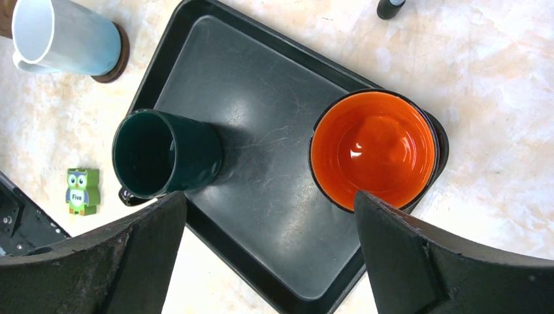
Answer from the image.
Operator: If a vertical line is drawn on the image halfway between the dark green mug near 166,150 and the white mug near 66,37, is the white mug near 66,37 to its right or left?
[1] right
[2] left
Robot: 2
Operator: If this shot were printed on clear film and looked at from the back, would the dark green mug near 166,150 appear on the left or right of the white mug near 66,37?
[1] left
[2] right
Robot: 1
